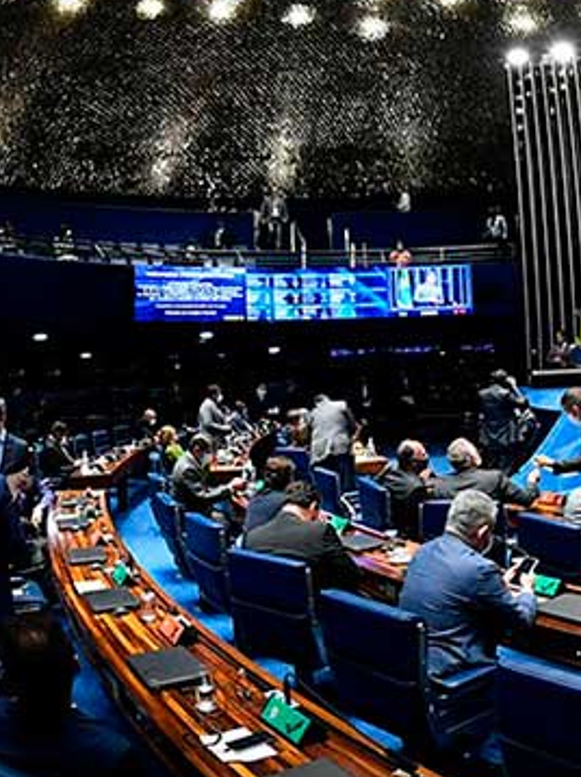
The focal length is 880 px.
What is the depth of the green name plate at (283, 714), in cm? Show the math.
Edges: (264, 700), (308, 733)
Actual size ≈ 17.5 cm
Apparent size = √((308 − 264)² + (733 − 700)²) = 55 px
Distance = focal length × actual size / apparent size = 880 × 17.5 / 55 = 280.0 cm
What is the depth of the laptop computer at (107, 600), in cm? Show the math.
Edges: (87, 603), (138, 598)
Actual size ≈ 25.9 cm
Apparent size = √((138 − 87)² + (603 − 598)²) = 51 px
Distance = focal length × actual size / apparent size = 880 × 25.9 / 51 = 446.9 cm
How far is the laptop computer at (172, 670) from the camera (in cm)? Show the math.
Edges: (133, 672), (201, 663)
Actual size ≈ 26.2 cm
Apparent size = √((201 − 133)² + (672 − 663)²) = 69 px
Distance = focal length × actual size / apparent size = 880 × 26.2 / 69 = 334.1 cm
